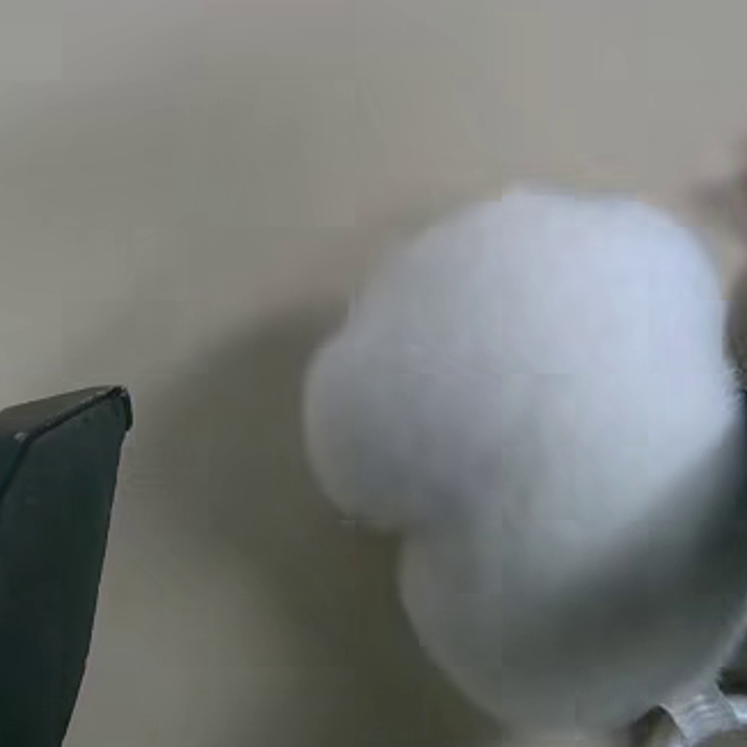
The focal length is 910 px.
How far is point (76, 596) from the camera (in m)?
0.084
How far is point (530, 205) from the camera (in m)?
0.098
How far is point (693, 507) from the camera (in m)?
0.091
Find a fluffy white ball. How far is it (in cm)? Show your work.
Pixel: (539, 452)
Endpoints: (487, 200), (573, 729)
Apparent size = sqrt((573 - 487)**2 + (729 - 200)**2) = 536 px
True size ~ 5.7 cm
Distance from the camera = focal length * true size / apparent size = 910 * 5.7 / 536 = 9.7 cm
